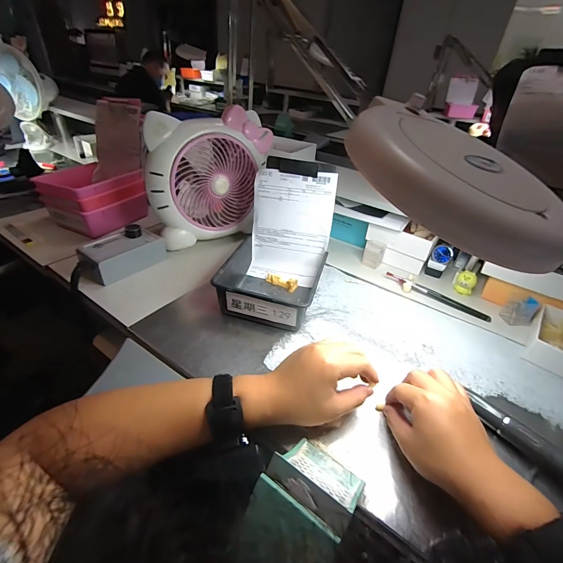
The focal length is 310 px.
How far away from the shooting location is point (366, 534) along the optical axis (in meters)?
0.29

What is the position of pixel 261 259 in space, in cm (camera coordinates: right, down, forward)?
(-4.1, -4.3, 62.5)

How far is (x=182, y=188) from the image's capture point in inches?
24.11

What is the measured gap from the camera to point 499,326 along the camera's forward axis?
54.1 centimetres

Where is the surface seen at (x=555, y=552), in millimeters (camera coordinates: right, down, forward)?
(203, 200, 232)

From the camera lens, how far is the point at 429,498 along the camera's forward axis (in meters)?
0.30

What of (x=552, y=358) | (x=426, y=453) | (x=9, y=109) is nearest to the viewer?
(x=426, y=453)

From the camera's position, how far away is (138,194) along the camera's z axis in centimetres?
74.9

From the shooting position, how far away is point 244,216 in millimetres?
713

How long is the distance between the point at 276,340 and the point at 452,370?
0.26 m

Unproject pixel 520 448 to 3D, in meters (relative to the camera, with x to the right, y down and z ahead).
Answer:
(0.267, 0.187, 0.351)

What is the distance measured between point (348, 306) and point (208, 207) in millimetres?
358

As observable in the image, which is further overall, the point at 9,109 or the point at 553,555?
the point at 9,109

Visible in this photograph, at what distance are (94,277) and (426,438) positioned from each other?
551 millimetres

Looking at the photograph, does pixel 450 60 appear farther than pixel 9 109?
Yes

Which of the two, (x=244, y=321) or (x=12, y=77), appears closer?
(x=244, y=321)

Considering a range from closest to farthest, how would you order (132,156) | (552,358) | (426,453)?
(426,453) → (552,358) → (132,156)

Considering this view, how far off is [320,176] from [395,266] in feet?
0.91

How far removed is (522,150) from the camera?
0.55 metres

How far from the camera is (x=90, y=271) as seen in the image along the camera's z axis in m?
0.55

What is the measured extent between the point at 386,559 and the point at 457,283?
0.48 m

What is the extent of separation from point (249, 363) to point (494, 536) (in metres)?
0.30

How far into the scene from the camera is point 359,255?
704 mm
